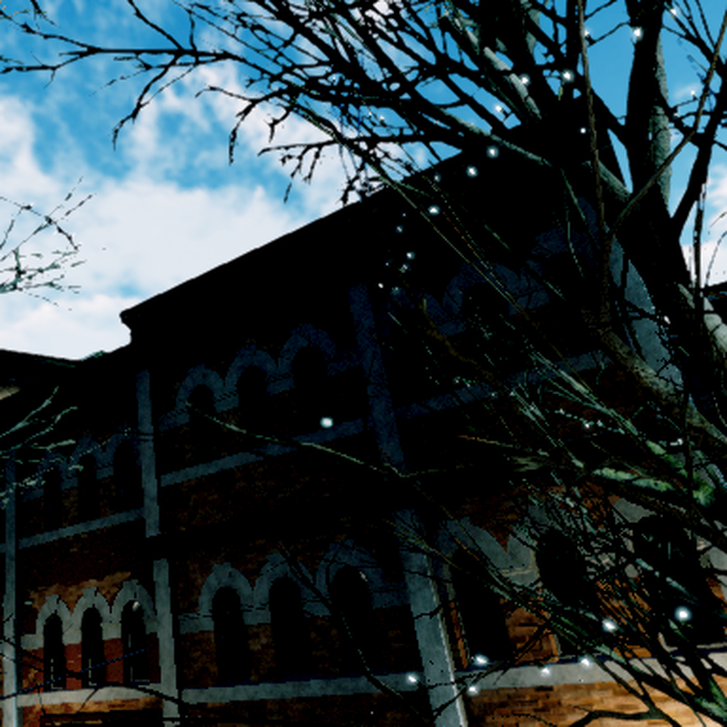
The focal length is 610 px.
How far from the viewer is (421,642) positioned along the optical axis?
22.7ft

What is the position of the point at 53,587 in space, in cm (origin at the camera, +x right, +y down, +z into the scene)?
(-542, 384, 1094)

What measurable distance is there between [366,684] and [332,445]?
2.66 m

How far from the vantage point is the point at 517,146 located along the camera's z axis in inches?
117

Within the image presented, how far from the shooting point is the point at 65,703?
1041 centimetres

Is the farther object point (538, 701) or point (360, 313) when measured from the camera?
point (360, 313)

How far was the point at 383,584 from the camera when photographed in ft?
24.4

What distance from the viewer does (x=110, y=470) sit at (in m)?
10.6

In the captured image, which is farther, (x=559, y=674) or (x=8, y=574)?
(x=8, y=574)

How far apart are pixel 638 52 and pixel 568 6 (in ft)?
1.46

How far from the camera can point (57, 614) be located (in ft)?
35.3

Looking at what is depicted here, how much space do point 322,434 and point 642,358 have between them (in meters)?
6.09

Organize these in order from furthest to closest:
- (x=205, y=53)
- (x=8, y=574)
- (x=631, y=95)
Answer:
(x=8, y=574) → (x=205, y=53) → (x=631, y=95)

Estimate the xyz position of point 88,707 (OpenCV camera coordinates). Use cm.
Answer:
(-437, 534, 1015)

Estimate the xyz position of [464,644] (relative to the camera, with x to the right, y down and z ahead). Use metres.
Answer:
(1.08, 2.97, 6.98)

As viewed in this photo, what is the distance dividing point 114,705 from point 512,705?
6538 mm

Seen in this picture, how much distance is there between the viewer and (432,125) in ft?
10.3

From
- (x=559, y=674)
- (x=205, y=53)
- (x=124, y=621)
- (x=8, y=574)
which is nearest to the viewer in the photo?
(x=205, y=53)

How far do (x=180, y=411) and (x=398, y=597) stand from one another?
416cm

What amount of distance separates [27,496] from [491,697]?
30.1ft

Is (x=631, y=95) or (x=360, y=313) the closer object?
(x=631, y=95)

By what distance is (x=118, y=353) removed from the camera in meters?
10.4

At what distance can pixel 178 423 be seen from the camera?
9.23 m
